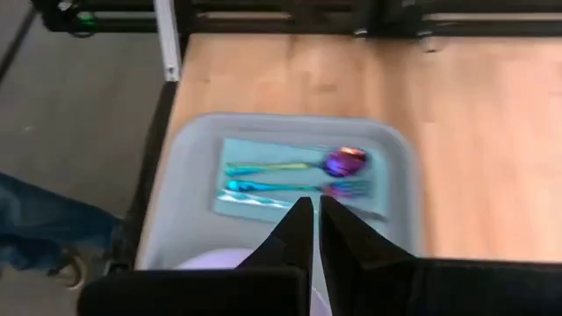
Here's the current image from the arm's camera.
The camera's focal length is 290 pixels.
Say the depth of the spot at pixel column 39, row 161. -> 1380 mm
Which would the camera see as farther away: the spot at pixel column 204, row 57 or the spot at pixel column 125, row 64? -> The spot at pixel column 125, row 64
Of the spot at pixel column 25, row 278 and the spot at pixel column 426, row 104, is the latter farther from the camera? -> No
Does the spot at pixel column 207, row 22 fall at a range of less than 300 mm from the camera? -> No
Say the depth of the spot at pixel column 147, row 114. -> 1456 mm
